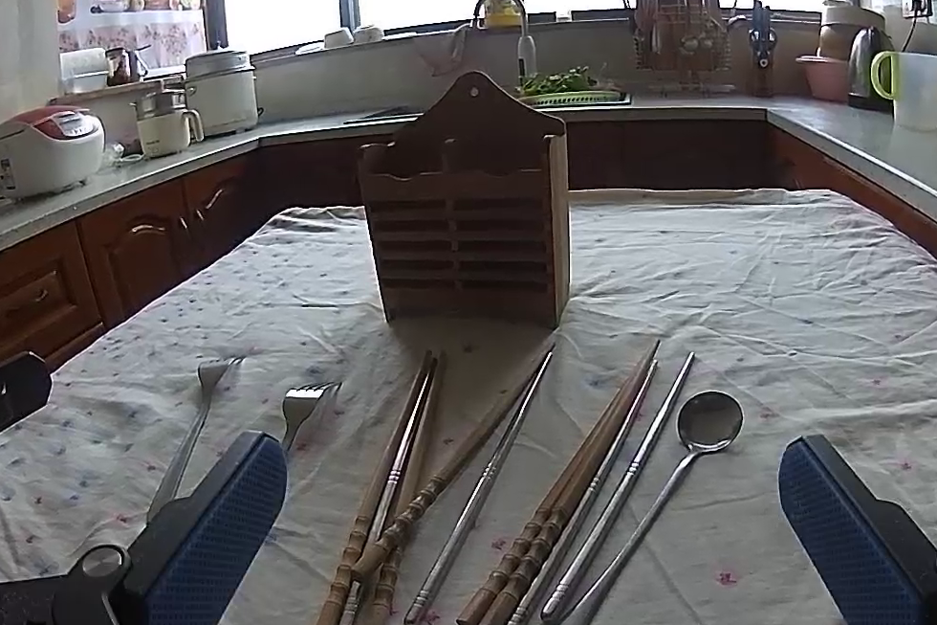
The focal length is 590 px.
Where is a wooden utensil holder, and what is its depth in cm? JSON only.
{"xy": [467, 208], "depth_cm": 41.8}
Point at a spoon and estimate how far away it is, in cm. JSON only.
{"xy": [672, 471], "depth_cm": 27.2}
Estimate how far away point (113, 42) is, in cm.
164.2
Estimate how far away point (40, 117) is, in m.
1.02
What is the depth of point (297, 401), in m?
0.33
